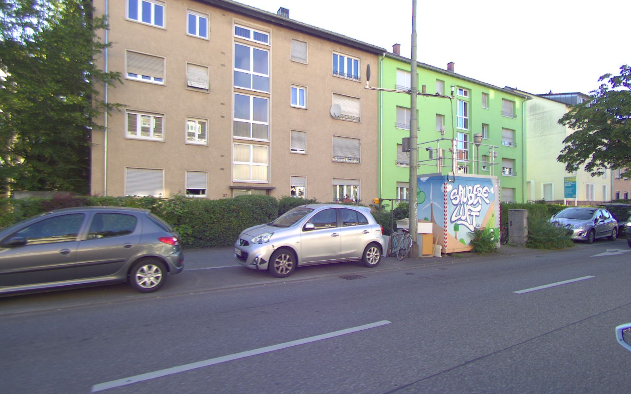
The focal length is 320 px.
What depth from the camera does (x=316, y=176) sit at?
20.8 metres

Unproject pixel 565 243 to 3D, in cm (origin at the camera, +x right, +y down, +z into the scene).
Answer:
(974, 167, 1275)

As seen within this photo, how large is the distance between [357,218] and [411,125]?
3118 mm

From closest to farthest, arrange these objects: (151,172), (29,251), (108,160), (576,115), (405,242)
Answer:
(29,251) < (405,242) < (108,160) < (151,172) < (576,115)

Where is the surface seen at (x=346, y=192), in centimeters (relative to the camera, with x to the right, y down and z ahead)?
(198, -47, 2259)

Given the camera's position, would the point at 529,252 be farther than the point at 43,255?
Yes

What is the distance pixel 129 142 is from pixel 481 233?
15728 millimetres

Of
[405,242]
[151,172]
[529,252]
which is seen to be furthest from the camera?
[151,172]

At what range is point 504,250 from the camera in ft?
35.8

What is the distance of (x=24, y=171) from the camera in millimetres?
14295

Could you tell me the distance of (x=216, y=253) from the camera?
9.11m

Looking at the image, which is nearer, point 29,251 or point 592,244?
point 29,251

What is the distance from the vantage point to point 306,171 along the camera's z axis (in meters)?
20.5

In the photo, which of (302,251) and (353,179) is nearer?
(302,251)

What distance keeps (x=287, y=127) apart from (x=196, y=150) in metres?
5.62

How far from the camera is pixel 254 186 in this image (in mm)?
19071

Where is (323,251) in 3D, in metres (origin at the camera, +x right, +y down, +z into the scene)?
(0.13, 1.13, 7.36)

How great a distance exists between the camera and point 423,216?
10495 mm

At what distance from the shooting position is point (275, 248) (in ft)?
22.1

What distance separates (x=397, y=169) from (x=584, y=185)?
31.7 meters

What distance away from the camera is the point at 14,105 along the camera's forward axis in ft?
42.3

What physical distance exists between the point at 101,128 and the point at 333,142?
1296 centimetres

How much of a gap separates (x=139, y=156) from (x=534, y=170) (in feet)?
140
